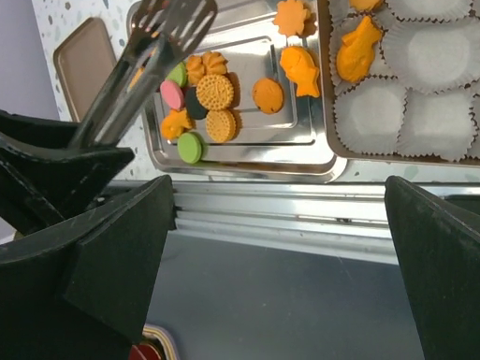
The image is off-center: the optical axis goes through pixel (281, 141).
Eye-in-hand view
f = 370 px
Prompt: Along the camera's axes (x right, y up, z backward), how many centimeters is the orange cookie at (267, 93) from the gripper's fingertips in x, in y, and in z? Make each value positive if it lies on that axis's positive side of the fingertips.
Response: -1.6, 7.5, -29.2

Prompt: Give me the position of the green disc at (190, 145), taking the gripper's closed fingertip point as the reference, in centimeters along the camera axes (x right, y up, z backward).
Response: -13.1, 1.2, -38.5

